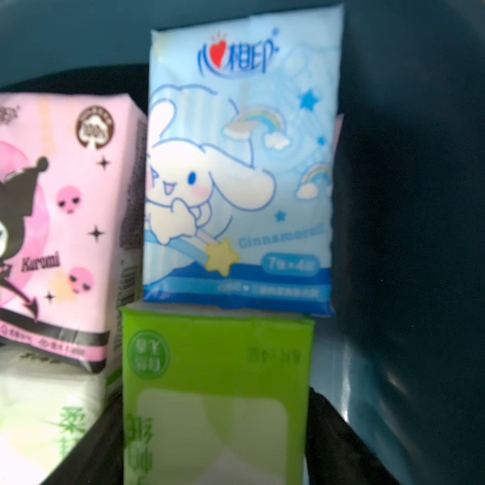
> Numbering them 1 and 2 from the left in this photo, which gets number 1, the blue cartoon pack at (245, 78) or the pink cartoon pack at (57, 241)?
the pink cartoon pack
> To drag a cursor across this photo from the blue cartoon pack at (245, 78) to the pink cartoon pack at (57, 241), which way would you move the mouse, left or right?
left
